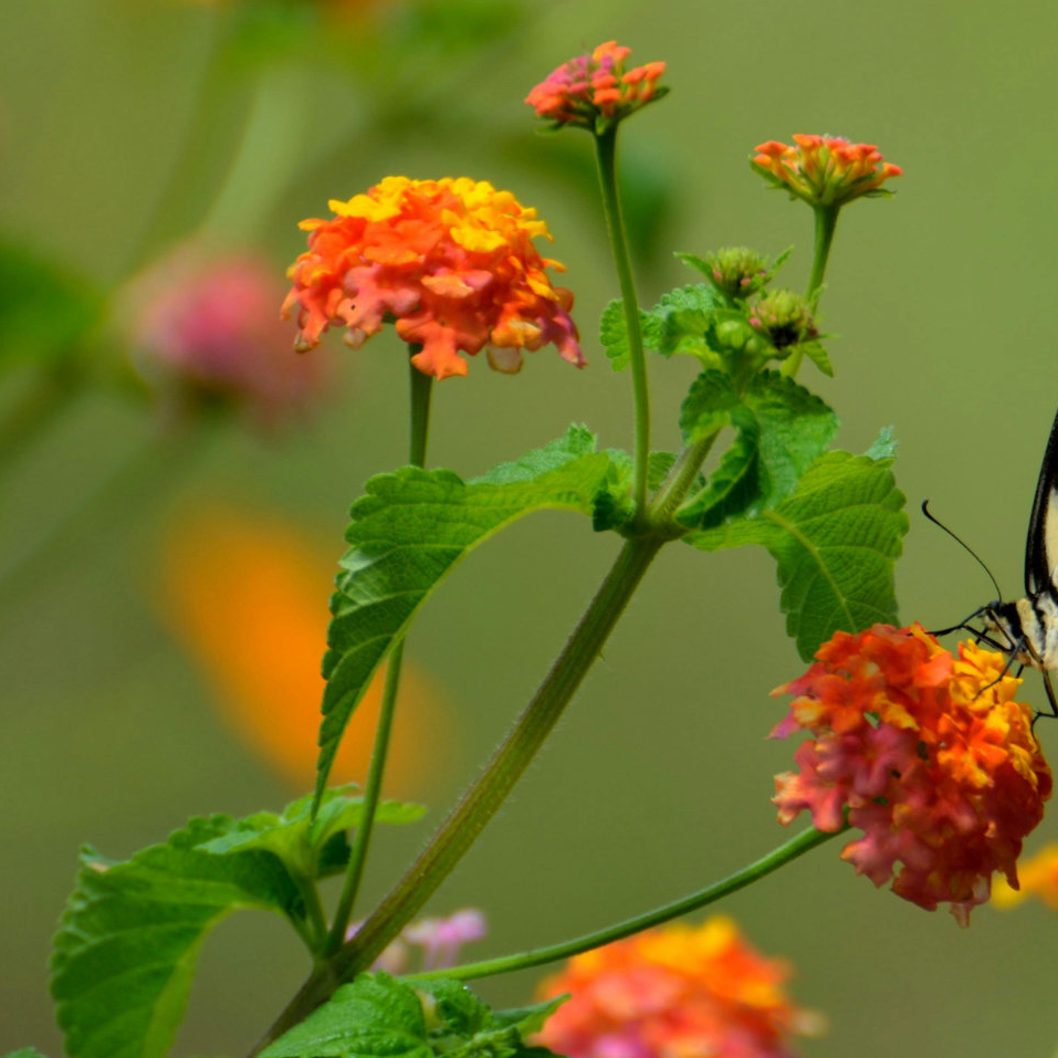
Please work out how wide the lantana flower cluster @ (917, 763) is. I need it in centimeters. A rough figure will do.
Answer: I'd estimate 3 centimetres.
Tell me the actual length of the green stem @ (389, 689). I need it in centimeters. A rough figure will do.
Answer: I'd guess 6 centimetres.
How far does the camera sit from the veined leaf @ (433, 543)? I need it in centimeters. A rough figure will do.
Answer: Estimated at 22 centimetres.
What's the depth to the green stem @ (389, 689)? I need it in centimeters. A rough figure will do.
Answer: That's 23 centimetres.
